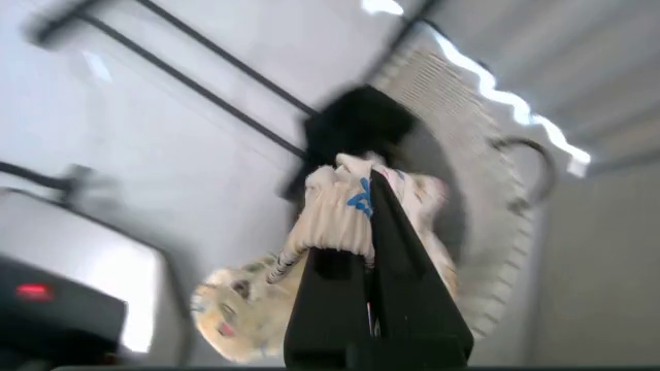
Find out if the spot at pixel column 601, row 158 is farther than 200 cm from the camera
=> no
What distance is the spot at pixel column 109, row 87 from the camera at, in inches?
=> 32.8 in
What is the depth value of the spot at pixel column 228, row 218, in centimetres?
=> 85.5 cm
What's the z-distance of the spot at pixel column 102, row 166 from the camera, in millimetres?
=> 780 mm
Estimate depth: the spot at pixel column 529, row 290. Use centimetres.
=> 114.4 cm
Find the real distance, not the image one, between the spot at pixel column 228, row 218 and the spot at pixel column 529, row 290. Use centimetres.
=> 103.8 cm
